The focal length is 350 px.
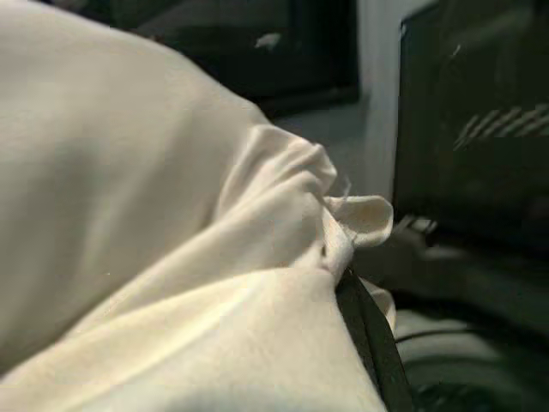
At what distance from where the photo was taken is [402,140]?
543 mm

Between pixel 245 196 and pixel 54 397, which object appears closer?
pixel 54 397

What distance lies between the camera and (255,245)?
74mm

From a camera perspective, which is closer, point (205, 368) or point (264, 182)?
point (205, 368)

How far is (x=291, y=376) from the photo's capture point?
0.067 meters

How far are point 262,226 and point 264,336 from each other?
23mm

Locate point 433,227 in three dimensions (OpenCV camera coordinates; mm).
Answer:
(228, 36, 498)

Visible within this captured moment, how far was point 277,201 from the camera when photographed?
8.0 cm

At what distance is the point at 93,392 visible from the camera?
0.221 feet

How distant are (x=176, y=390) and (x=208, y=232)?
30mm

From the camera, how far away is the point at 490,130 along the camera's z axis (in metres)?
0.423

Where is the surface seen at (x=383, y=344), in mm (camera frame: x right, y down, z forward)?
(23, 30, 73)

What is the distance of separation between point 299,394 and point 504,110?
1.489 feet

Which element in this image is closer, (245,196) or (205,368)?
(205,368)

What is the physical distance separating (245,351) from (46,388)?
41 millimetres

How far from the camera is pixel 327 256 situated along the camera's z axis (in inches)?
2.98

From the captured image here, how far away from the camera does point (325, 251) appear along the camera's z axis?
7.7cm

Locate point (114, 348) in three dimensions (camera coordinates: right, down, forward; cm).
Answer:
(-3.4, 3.1, 7.4)

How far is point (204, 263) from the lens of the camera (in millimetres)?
70
